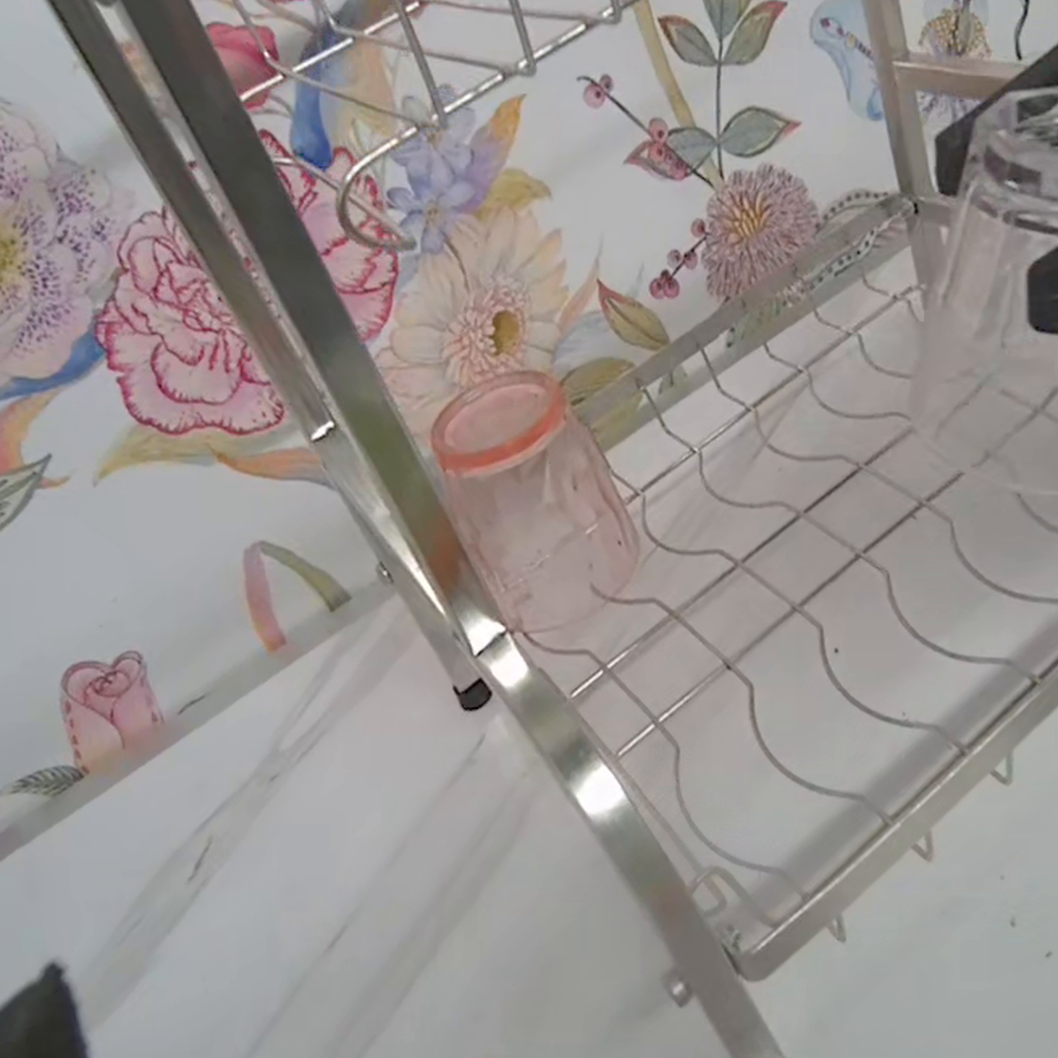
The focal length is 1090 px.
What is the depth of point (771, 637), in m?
0.473
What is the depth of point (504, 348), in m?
0.634
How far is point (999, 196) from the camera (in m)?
0.237
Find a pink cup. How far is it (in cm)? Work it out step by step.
Location: (530, 503)
Opposite edges: (475, 382), (592, 616)
Span in the image = √((592 − 475)² + (616 − 382)²) = 262 px
Actual span ≈ 10.1 cm
Depth = focal length × actual span / span in the image = 1090 × 10.1 / 262 = 42.0 cm
